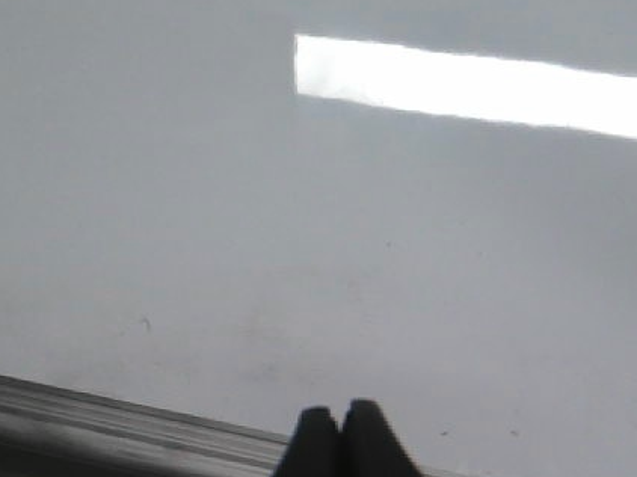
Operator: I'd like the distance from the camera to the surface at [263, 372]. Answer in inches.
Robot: 9.6 inches
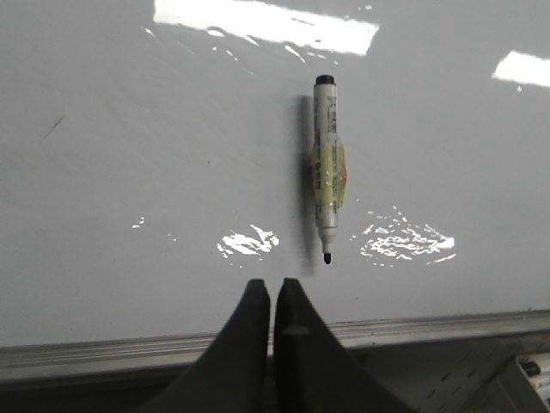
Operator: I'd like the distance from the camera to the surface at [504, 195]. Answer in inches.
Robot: 13.7 inches
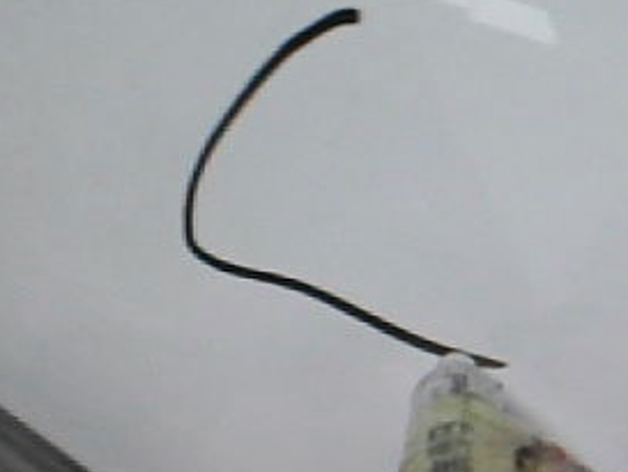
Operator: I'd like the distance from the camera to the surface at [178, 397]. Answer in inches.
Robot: 10.7 inches
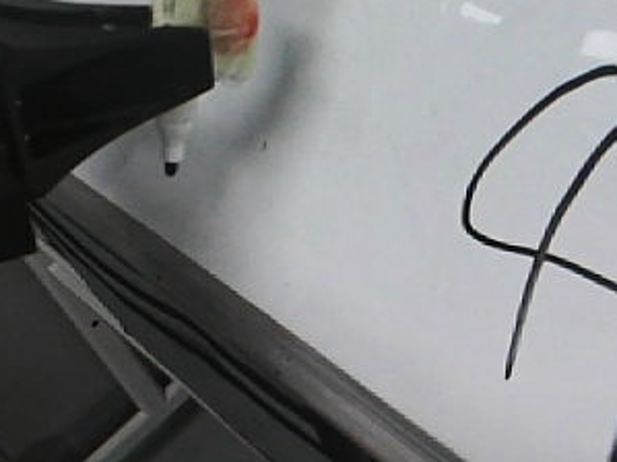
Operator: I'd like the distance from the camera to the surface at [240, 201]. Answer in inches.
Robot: 15.9 inches
